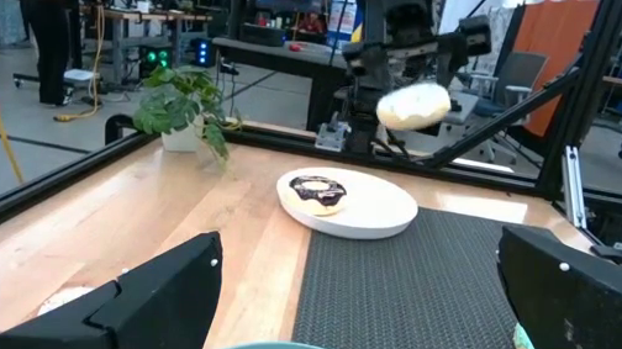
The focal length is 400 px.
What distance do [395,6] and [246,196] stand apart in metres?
0.31

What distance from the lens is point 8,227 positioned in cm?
41.2

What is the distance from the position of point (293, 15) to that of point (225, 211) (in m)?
1.04

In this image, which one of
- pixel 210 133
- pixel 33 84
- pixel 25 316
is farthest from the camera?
pixel 33 84

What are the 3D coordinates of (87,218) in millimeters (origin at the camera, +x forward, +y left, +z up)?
(450, 250, -50)

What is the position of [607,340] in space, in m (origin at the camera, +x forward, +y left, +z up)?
(0.069, -0.052, -0.029)

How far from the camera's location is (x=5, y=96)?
347.9 centimetres

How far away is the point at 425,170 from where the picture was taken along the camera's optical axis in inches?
29.11

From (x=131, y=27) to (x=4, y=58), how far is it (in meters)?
1.80

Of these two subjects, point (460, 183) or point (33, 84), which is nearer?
point (460, 183)

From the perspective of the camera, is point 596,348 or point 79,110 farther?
point 79,110

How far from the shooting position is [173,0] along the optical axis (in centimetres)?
461.0

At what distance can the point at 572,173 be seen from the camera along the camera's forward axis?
68.3 centimetres

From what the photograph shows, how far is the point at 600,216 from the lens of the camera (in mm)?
666

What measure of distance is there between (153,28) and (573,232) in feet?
15.90

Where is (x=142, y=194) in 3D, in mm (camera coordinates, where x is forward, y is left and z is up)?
(521, 218, -25)

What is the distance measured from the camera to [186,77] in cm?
65.1

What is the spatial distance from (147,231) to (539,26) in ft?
13.80

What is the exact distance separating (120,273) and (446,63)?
0.41 m

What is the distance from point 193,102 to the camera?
62.8 centimetres

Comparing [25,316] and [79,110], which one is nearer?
[25,316]

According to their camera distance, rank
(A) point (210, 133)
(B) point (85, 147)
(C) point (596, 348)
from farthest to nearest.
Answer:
(B) point (85, 147) → (A) point (210, 133) → (C) point (596, 348)

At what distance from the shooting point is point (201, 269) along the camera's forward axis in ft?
0.30
